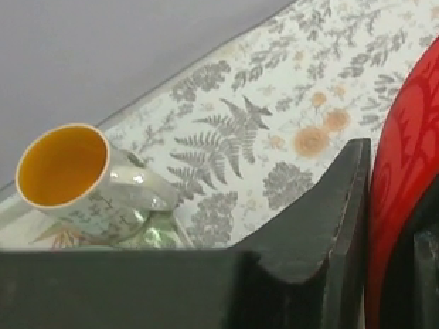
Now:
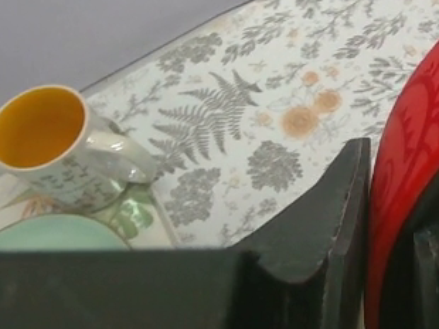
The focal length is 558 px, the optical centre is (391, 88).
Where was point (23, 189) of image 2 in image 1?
[51, 224]
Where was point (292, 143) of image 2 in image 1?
[304, 163]
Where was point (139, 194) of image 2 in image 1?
[161, 222]
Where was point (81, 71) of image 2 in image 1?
[94, 106]
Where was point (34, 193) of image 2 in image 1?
[62, 227]
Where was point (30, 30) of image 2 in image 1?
[48, 71]
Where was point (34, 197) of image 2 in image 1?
[62, 231]
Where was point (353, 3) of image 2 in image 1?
[354, 22]
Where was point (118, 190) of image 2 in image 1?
[141, 220]
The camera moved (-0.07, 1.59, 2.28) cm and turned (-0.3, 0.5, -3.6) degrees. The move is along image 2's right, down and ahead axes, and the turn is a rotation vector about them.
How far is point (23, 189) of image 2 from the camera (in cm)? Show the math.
Same point in image 1: (51, 224)
Lens distortion: too large to triangulate
Depth: about 58.9 cm
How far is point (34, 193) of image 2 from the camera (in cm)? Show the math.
Same point in image 1: (62, 227)
Lens distortion: too large to triangulate
Depth: about 58.6 cm
